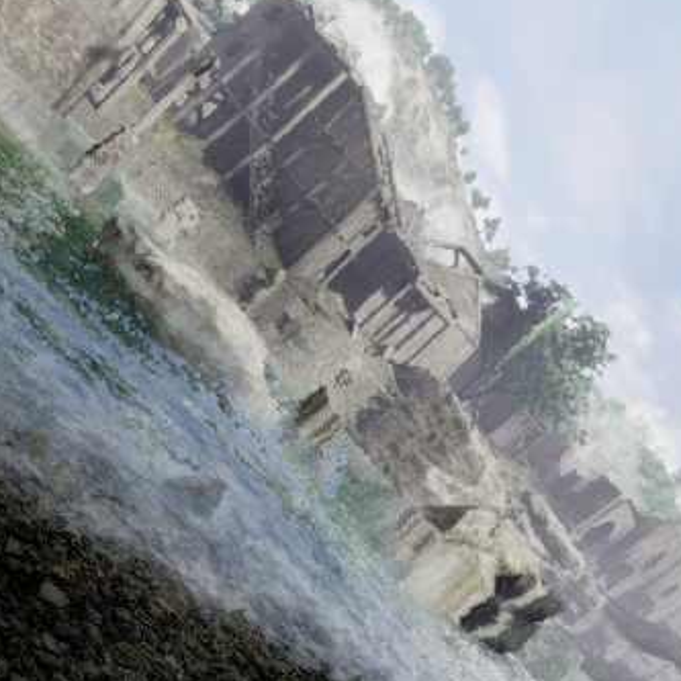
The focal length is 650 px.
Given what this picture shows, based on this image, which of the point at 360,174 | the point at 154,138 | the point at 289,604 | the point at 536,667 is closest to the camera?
the point at 289,604

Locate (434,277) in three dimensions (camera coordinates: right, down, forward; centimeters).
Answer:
(623, -407, 4451)

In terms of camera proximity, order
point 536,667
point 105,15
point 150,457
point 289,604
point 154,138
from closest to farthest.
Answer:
point 289,604 → point 150,457 → point 105,15 → point 536,667 → point 154,138

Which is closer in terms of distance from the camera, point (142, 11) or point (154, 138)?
point (142, 11)

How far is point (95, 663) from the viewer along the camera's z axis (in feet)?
14.9

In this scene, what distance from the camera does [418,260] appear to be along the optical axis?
4341 centimetres

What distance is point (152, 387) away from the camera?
1379 centimetres

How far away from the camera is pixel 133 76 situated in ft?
89.1

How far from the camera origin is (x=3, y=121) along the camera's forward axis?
19.0 metres

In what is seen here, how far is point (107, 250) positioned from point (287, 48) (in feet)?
85.1

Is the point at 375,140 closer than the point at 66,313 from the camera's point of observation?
No

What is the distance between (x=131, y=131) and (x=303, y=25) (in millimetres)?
17990

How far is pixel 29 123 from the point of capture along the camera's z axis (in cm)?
1930

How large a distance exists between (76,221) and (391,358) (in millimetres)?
26872

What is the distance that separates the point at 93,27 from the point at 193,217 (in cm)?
789

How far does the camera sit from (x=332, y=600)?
12034mm

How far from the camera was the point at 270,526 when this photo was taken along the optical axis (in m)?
12.8

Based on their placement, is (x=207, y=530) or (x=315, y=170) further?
(x=315, y=170)

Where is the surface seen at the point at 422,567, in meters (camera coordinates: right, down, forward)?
(2.41, 6.74, 18.92)

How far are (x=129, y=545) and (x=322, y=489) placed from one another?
40.3 feet

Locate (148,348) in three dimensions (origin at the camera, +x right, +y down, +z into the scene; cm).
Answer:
(-442, 23, 1489)

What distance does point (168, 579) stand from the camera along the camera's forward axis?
22.6ft

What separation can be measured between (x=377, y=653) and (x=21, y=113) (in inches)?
686
